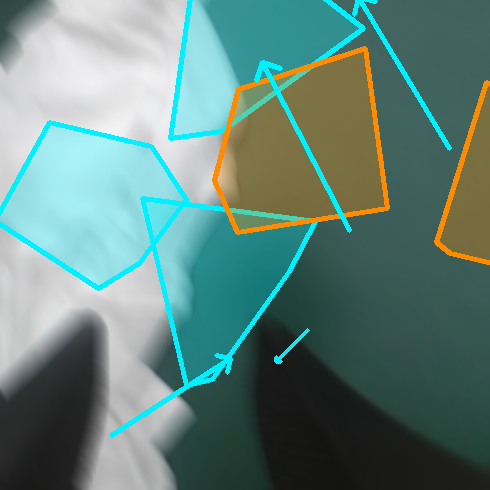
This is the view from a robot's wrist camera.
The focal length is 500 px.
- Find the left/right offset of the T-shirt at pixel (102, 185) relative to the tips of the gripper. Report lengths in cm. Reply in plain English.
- For the T-shirt at pixel (102, 185): 4.5 centimeters to the left.
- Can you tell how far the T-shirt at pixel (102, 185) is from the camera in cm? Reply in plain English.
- Maybe 31.6 centimeters.
